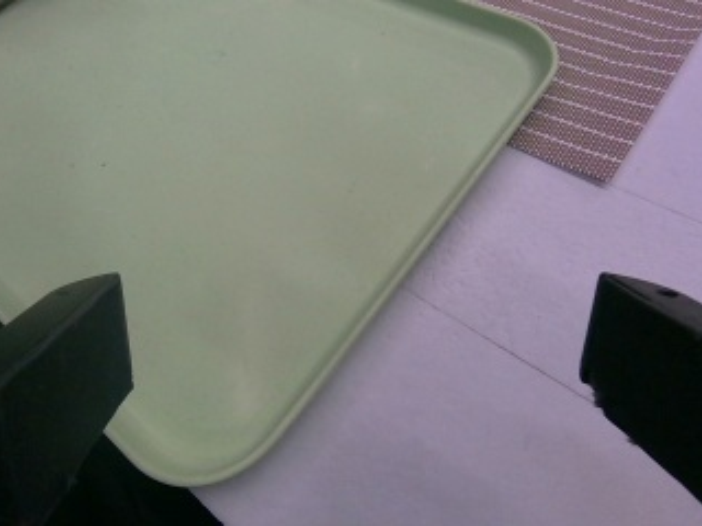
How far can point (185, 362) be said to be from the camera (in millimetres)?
180

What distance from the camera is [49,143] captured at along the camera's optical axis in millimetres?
244

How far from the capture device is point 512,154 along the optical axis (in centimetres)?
22.6

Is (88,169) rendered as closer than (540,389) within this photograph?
No

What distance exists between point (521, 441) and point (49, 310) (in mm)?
150

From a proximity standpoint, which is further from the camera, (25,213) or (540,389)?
(25,213)

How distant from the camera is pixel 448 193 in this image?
0.697ft

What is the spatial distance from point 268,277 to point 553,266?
0.116 m

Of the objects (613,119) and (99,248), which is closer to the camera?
(99,248)

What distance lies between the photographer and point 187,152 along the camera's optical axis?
9.21 inches

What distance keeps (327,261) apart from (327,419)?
63 mm

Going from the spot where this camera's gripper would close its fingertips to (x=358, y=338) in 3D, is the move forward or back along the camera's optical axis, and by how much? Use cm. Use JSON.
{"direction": "forward", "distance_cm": 7.4}

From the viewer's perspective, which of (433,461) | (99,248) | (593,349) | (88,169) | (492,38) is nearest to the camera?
(593,349)

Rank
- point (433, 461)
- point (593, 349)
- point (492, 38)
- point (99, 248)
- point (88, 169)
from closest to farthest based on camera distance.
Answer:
point (593, 349) → point (433, 461) → point (99, 248) → point (88, 169) → point (492, 38)

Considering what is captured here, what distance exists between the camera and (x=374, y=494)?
0.522 feet

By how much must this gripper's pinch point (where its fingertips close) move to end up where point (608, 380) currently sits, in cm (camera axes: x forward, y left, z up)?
(-1.9, -4.9, -1.4)

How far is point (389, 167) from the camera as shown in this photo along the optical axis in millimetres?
221

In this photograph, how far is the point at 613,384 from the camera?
9.3cm

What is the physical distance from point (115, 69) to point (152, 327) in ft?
0.570

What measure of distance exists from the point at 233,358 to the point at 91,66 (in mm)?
212

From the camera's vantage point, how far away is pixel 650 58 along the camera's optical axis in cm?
25.1

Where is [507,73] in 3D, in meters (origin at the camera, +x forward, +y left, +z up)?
(0.245, -0.078, 0.095)

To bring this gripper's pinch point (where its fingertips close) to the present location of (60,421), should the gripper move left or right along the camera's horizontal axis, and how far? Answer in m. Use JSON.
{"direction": "left", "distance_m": 0.042}

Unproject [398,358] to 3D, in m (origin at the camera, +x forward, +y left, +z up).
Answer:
(0.182, -0.017, -0.036)

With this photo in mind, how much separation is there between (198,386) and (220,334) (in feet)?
0.072

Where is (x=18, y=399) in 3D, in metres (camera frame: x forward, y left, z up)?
(0.057, 0.043, -0.018)

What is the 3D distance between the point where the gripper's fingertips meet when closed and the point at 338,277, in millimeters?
83
